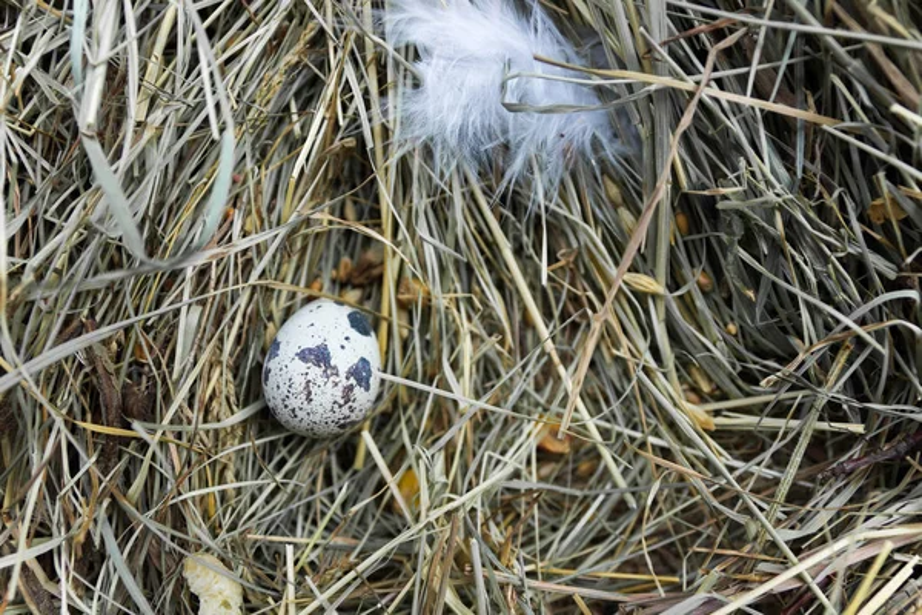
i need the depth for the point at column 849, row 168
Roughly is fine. 25 centimeters
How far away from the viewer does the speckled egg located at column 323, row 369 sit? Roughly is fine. 25 centimeters
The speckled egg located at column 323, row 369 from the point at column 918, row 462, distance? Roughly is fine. 14 centimeters
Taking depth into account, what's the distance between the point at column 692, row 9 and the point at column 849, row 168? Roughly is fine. 5 centimeters
